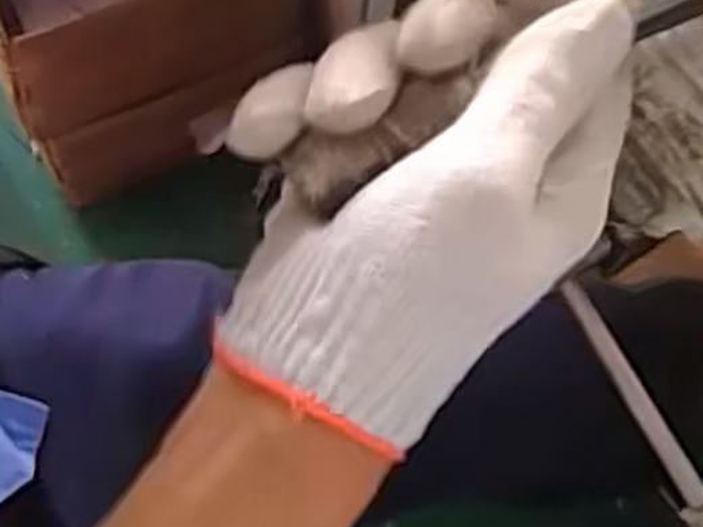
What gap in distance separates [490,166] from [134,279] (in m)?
0.33

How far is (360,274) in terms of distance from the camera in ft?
0.90

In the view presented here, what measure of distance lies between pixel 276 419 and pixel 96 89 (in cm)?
84.7

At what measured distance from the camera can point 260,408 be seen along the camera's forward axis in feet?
0.94

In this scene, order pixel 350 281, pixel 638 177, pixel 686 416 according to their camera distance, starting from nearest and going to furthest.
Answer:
1. pixel 350 281
2. pixel 638 177
3. pixel 686 416

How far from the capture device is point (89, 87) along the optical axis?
105.6 cm

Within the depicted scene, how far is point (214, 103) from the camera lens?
115.3 cm

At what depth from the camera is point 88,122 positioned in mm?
1089

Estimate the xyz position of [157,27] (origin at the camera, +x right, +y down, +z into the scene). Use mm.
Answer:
(-199, -241, 1048)

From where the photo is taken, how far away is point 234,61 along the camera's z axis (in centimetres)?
112.1

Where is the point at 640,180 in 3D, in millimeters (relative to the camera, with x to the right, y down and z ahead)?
(90, -26, 328)

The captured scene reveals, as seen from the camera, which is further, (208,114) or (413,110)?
(208,114)

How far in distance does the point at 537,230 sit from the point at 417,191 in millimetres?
37

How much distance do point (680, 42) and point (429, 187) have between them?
0.360 feet

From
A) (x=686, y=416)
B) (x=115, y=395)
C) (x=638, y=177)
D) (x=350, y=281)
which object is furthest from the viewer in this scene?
(x=686, y=416)

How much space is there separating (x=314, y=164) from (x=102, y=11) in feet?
2.49

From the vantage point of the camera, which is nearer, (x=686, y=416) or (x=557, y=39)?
(x=557, y=39)

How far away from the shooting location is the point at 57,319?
0.54m

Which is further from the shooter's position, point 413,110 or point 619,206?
point 619,206

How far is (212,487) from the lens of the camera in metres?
0.29

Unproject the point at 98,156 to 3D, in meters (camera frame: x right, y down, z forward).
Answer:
(-0.282, -0.120, 1.153)

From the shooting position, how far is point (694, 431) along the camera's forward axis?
1175 millimetres

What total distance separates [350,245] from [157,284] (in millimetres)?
299
